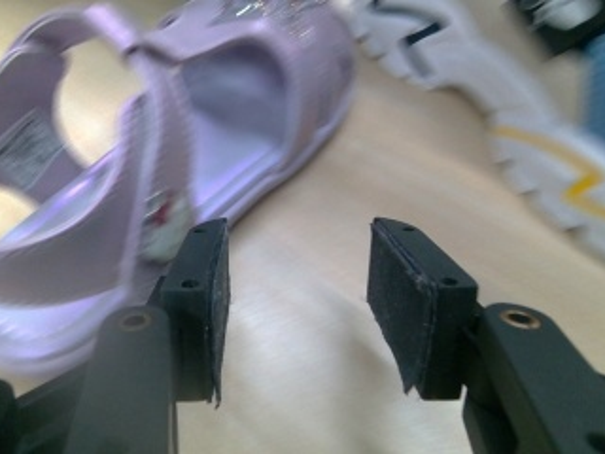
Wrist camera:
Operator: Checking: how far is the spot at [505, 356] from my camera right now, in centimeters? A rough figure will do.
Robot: 6 cm
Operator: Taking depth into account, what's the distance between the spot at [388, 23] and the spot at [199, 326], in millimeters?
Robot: 165 mm
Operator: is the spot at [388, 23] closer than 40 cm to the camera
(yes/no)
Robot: yes
